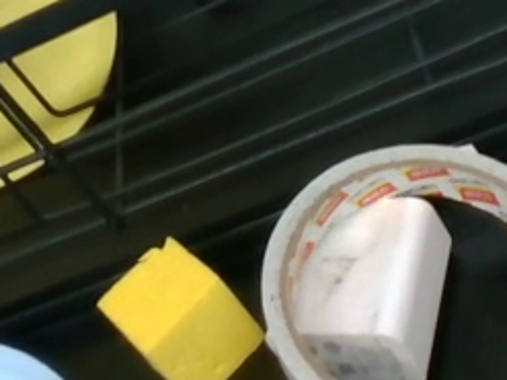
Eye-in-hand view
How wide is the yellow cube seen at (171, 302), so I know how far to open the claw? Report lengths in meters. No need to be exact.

around 0.05 meters

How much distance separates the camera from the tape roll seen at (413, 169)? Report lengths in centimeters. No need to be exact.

around 40 centimeters

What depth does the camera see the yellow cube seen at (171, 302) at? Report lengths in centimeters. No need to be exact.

around 42 centimeters

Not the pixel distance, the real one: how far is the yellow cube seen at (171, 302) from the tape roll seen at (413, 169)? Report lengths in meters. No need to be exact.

around 0.09 meters

